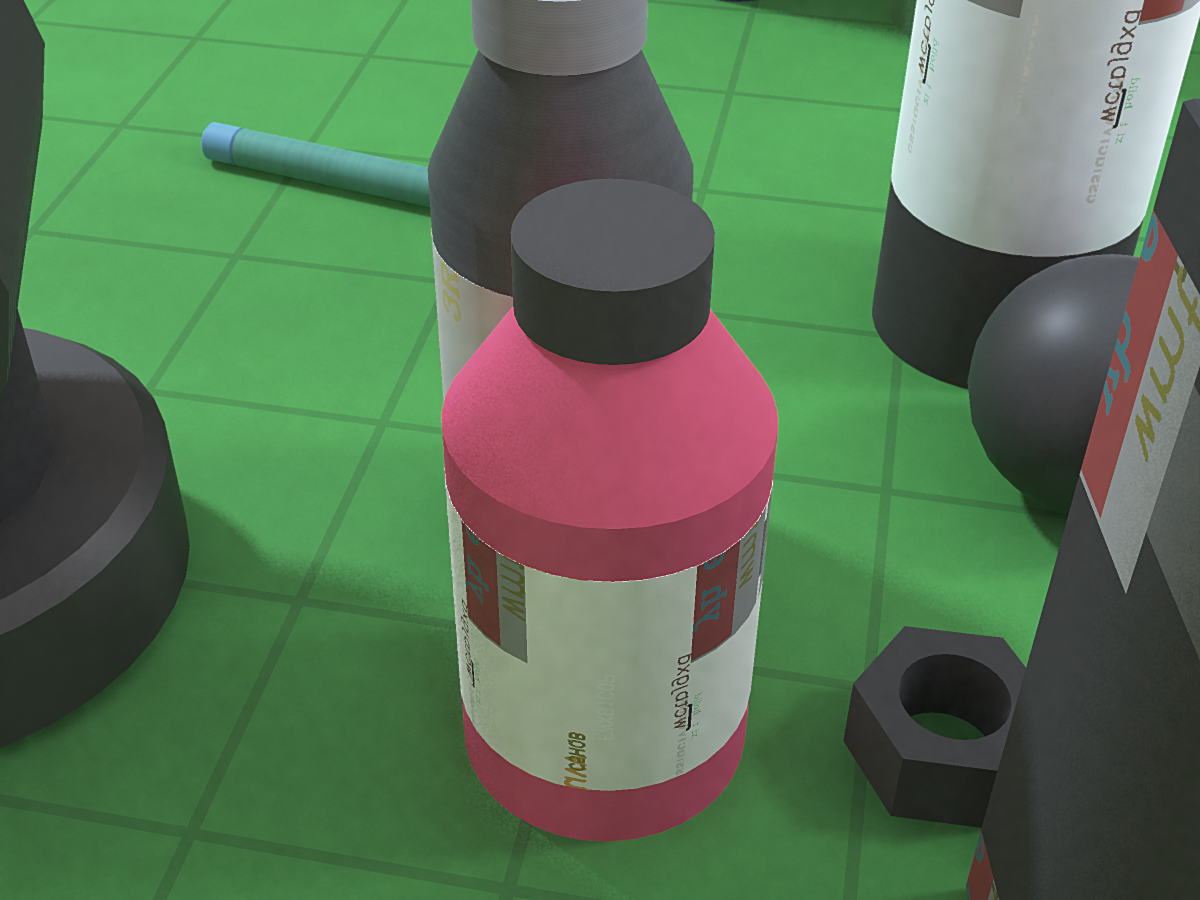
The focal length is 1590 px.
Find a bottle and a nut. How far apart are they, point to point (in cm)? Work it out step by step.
Bottle: at (608, 519), depth ≈ 23.5 cm
Nut: at (920, 756), depth ≈ 28.0 cm
Offset in the image plane ≈ 7.0 cm
Depth offset = 28.0 - 23.5 = 4.5 cm
Total distance = sqrt(offset in the image plane^2 + depth offset^2) = sqrt(7.0^2 + 4.5^2) = 8.3 cm
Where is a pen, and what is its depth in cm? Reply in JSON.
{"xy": [317, 163], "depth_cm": 44.7}
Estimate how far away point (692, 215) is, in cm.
23.7
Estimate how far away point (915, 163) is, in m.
0.364
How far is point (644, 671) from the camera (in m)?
0.257
